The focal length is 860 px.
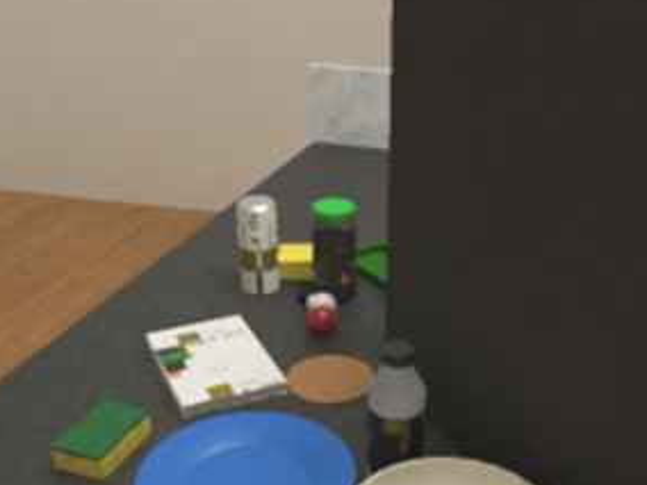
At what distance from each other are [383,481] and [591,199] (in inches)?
12.22

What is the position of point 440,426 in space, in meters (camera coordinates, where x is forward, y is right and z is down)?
(0.908, 0.126, 0.199)

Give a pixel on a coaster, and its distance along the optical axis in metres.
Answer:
[329,381], 1.003 metres

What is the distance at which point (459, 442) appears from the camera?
2.875ft

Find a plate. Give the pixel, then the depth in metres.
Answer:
(244, 481), 0.839 metres

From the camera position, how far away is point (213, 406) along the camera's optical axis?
3.144 feet

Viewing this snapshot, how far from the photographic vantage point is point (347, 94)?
1828mm

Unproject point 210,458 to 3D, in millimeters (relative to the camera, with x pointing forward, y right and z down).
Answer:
(874, -116, 222)

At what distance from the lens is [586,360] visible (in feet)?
2.333

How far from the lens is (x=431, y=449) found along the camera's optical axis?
34.82 inches

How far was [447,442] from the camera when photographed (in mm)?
895

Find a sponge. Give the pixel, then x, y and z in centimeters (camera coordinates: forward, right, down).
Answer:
[101, 440], at (86.6, -22.3, 20.0)

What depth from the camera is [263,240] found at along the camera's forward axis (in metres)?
1.181

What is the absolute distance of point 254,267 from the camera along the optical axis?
1.197m
